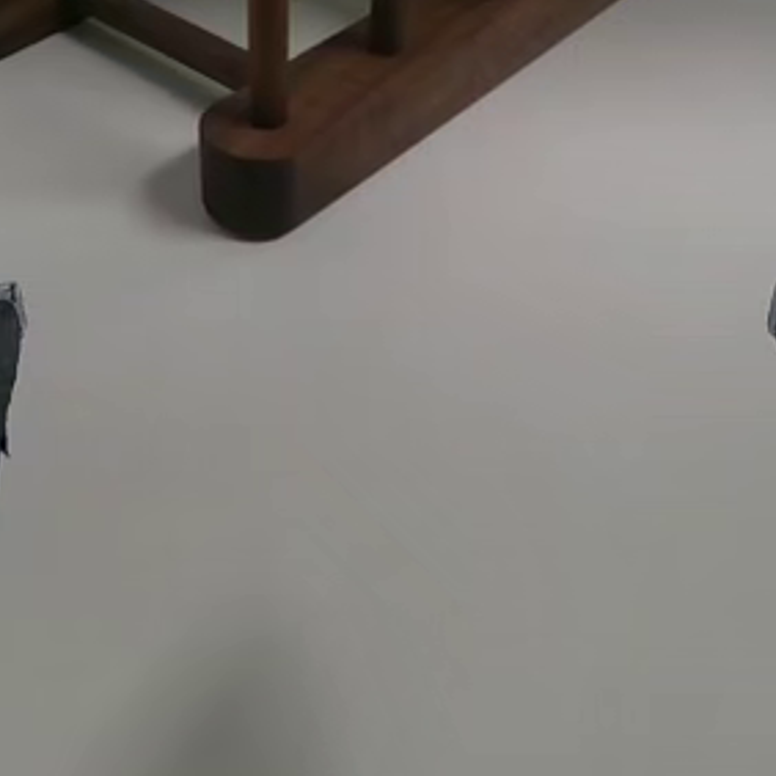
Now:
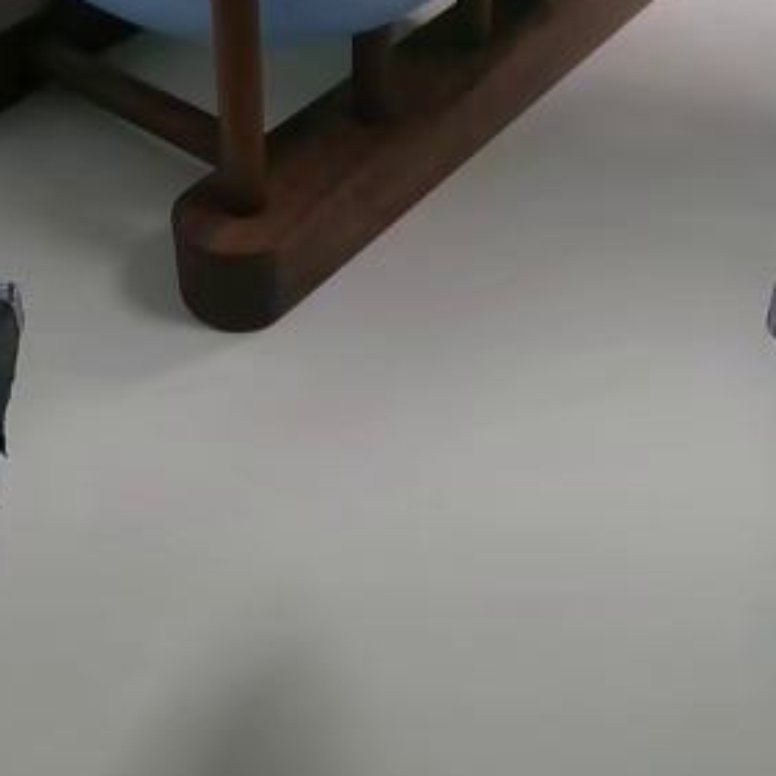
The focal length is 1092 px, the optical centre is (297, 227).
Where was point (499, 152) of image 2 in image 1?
[506, 98]
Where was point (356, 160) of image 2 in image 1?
[372, 90]
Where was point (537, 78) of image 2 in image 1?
[545, 32]
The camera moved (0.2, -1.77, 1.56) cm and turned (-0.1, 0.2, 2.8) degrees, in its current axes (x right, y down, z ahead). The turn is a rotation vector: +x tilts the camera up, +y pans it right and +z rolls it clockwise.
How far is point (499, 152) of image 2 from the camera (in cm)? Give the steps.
Match in image 1: (506, 98)
Lens distortion: small
Corrected for the turn = (506, 98) rotated by (0.1, -0.2, -2.8) degrees = (496, 86)
Parallax in y = 86 - 152 = -66 px
Pixels from centre = 86 - 227 = -141 px
Depth = (focal length × move down - pixels from centre × move ahead) / parallax = (1092 × (-1.77) - (-141) × 1.56) / (-66) = (-1932.84 - (-219.96)) / (-66) = -1712.88 / (-66) = 26.0 cm
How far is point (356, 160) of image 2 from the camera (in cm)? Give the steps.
Match in image 1: (372, 90)
Lens distortion: small
Corrected for the turn = (372, 90) rotated by (0.1, -0.2, -2.8) degrees = (361, 85)
Parallax in y = 85 - 160 = -75 px
Pixels from centre = 85 - 227 = -142 px
Depth = (focal length × move down - pixels from centre × move ahead) / parallax = (1092 × (-1.77) - (-142) × 1.56) / (-75) = (-1932.84 - (-221.52)) / (-75) = -1711.32 / (-75) = 22.8 cm
